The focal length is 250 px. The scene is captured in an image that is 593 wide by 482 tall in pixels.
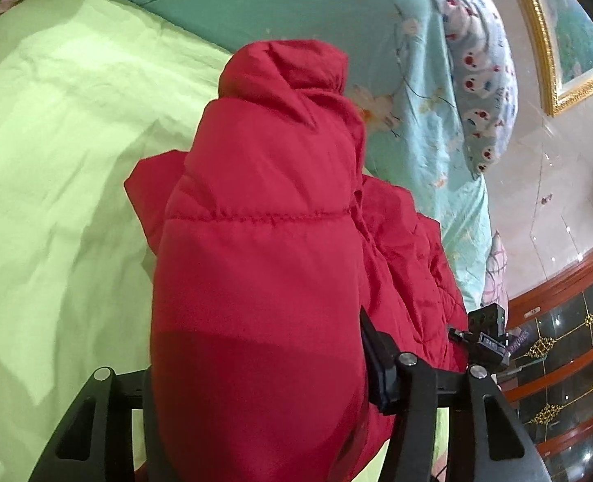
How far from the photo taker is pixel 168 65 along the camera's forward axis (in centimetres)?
19.8

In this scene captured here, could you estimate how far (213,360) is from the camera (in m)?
0.064

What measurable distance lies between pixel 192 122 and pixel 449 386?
273 mm

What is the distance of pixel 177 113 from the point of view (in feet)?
0.664

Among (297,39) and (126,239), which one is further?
(297,39)

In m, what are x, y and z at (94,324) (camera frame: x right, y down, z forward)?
(-0.123, 0.051, 0.110)

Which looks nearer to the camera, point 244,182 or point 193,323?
point 193,323

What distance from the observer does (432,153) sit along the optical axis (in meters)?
0.434

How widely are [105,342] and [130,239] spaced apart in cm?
7.4

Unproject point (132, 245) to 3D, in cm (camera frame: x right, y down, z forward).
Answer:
(-11.5, 0.3, 15.0)

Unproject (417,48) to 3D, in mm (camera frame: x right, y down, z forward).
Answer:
(172, -271, 246)

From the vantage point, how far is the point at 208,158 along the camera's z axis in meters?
0.092

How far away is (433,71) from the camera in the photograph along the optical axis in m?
0.282

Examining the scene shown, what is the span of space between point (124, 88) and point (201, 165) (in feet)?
0.579

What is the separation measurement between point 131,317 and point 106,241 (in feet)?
0.179

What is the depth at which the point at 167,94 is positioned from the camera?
19.6 centimetres

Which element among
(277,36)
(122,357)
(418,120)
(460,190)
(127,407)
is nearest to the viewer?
(127,407)

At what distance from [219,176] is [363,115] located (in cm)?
34.8

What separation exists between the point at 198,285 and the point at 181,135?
7.31 inches

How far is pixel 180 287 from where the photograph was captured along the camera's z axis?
0.243ft

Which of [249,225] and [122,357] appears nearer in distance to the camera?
[249,225]

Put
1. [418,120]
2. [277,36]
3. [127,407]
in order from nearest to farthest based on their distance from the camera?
[127,407], [277,36], [418,120]

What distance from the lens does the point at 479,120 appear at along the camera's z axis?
388 millimetres
